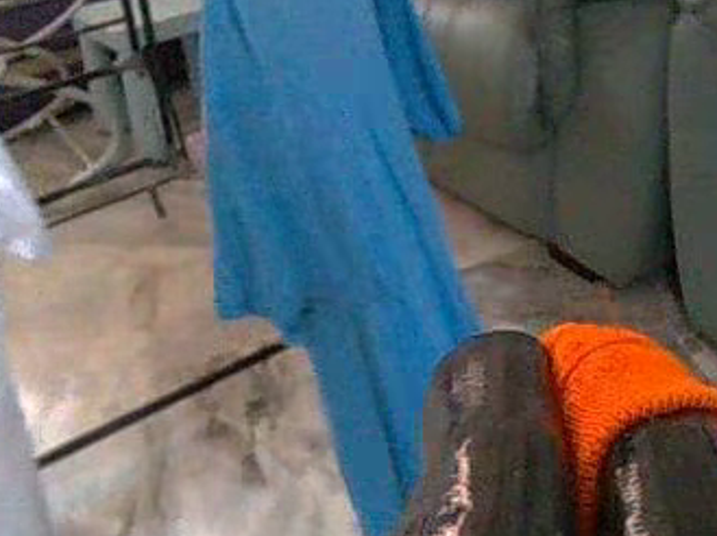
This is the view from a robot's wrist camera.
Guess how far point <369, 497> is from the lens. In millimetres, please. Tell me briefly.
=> Somewhere near 892 mm.
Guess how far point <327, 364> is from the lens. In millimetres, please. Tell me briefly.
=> Somewhere near 822 mm.
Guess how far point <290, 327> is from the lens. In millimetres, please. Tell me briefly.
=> Somewhere near 796 mm.
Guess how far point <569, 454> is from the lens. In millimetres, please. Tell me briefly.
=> Somewhere near 73 mm.
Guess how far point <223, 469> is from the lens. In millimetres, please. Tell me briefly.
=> Somewhere near 1150 mm.
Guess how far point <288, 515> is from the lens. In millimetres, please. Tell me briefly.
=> Somewhere near 1063 mm.
